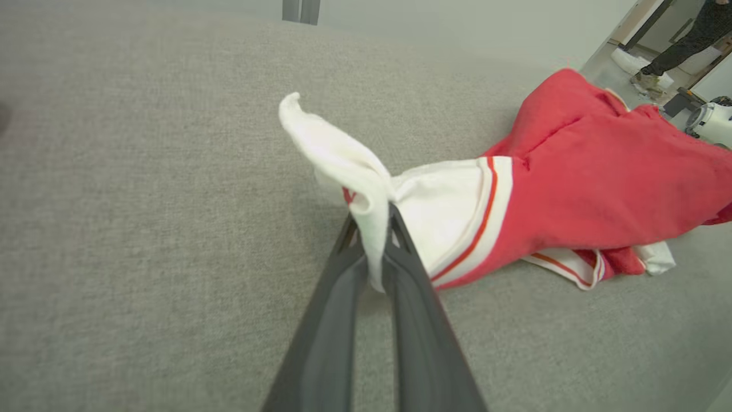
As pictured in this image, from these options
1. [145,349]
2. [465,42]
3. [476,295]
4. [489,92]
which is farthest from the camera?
[465,42]

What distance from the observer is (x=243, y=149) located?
17.4 cm

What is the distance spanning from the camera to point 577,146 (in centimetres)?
18.8

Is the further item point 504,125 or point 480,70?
point 480,70

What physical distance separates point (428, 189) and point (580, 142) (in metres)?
0.14

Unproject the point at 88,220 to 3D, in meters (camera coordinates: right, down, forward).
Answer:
(-0.131, 0.011, 0.126)

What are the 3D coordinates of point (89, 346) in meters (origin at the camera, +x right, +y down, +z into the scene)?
(-0.108, 0.059, 0.102)

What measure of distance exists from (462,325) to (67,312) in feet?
0.59

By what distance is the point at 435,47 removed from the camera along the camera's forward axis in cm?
38.9

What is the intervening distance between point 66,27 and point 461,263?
0.34 metres

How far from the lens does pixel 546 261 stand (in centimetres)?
18.7

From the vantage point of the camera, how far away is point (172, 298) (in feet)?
0.39

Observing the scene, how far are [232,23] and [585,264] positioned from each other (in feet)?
1.23

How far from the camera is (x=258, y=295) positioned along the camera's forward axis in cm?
13.0

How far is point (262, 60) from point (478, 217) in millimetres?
220

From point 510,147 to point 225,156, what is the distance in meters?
0.20

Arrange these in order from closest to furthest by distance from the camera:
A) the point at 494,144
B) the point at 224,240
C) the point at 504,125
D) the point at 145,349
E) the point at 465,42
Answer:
the point at 145,349, the point at 224,240, the point at 494,144, the point at 504,125, the point at 465,42

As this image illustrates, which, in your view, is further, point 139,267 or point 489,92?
point 489,92

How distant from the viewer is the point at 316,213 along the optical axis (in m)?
0.16

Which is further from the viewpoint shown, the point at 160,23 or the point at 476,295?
the point at 160,23

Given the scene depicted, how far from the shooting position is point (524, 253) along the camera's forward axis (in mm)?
153

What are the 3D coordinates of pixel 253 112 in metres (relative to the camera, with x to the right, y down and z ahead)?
(-0.080, -0.060, 0.196)

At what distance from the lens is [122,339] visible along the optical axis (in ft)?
0.35
